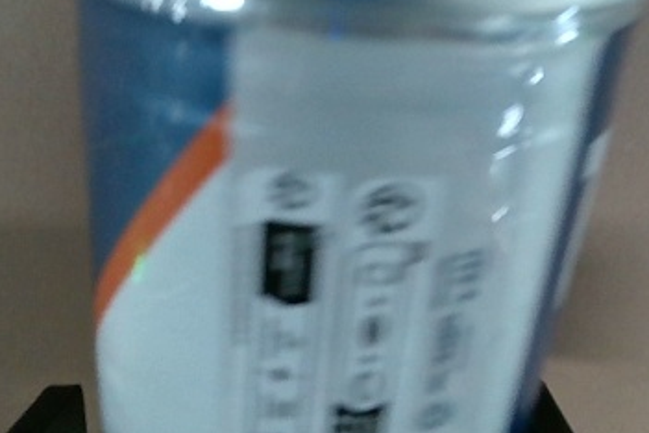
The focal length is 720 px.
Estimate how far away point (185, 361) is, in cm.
9.4
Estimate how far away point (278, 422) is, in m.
0.095
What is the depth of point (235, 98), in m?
0.082
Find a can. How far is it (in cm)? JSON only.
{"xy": [346, 91], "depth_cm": 8.1}
